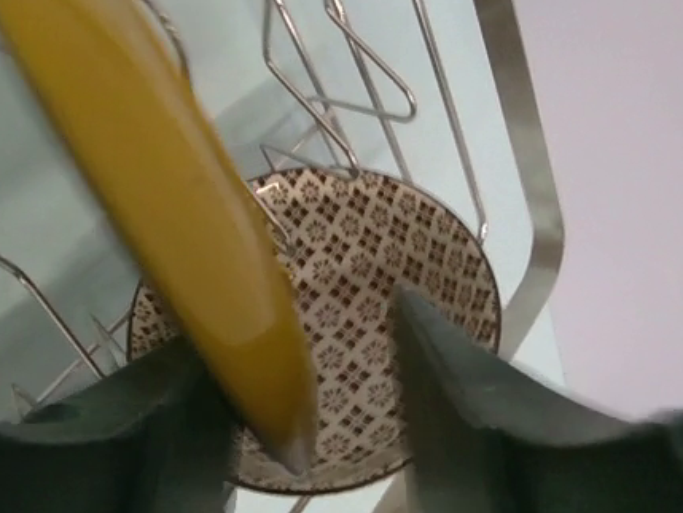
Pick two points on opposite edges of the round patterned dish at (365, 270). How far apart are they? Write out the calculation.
Real span: about 9.8 cm
Opposite edges: (359, 484), (381, 174)
Span in pixels = sqrt((381 - 359)^2 + (484 - 174)^2) = 311 px
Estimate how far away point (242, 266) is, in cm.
8.9
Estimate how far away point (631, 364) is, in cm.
48.9
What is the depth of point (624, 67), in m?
0.333
